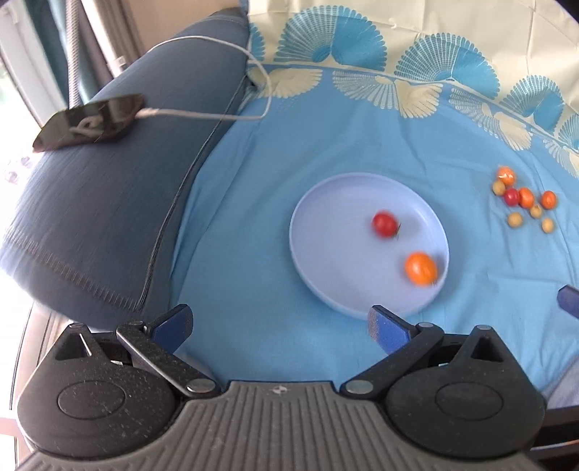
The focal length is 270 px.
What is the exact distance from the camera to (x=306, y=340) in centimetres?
26.4

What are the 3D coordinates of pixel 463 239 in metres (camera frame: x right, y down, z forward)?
(0.250, -0.005, 0.310)

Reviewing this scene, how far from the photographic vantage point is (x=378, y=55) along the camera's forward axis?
474 millimetres

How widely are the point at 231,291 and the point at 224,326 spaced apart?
0.041 meters

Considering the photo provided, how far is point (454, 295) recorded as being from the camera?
0.883ft

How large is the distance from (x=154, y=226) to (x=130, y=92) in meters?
0.184

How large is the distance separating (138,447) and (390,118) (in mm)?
532

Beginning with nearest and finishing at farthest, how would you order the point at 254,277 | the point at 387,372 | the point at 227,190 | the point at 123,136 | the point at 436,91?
the point at 387,372
the point at 123,136
the point at 254,277
the point at 227,190
the point at 436,91

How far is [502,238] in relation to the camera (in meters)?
0.304

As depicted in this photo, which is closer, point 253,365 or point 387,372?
point 387,372

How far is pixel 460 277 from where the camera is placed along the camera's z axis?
28.0cm

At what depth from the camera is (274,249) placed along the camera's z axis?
31.8cm

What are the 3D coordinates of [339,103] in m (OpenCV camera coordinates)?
(0.113, -0.273, 0.470)

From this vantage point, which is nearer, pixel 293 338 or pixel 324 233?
pixel 293 338

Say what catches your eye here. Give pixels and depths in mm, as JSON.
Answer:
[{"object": "plate", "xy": [369, 203], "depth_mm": 338}]

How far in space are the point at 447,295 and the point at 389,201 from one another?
5.68 inches

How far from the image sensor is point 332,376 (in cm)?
24.3

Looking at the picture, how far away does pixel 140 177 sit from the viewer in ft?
0.823
